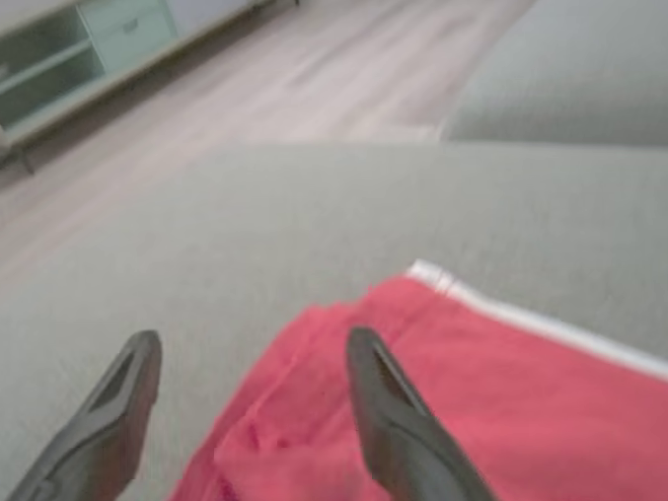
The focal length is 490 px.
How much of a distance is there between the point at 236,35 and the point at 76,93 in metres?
1.165

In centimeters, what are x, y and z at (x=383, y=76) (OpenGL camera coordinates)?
(15.1, 56.3, -170.8)

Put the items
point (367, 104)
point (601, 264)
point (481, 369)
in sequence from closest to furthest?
1. point (481, 369)
2. point (601, 264)
3. point (367, 104)

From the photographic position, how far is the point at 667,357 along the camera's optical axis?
0.676 feet

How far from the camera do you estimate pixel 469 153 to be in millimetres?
396

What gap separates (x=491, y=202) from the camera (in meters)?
0.326

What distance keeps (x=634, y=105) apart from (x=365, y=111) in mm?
1074

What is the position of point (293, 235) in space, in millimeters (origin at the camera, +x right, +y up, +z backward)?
(-29, 11, -346)

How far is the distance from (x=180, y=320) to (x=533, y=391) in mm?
213

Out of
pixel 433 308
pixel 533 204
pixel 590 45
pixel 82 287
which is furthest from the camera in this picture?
pixel 590 45

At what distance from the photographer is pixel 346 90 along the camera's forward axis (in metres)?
1.692

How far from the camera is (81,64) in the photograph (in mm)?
2087

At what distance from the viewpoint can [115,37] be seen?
6.834 feet

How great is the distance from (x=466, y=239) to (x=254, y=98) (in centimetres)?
172.4

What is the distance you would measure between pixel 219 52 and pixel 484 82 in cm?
238.6

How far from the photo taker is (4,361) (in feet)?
1.027

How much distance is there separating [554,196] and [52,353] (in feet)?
1.101

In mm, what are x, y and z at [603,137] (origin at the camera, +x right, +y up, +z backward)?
(243, 101, -503)

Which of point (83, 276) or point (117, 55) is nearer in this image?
point (83, 276)

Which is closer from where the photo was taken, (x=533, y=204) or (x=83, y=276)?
(x=533, y=204)

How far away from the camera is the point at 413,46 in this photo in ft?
6.156

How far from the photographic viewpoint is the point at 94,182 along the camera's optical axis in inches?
63.47

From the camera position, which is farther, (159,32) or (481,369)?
(159,32)
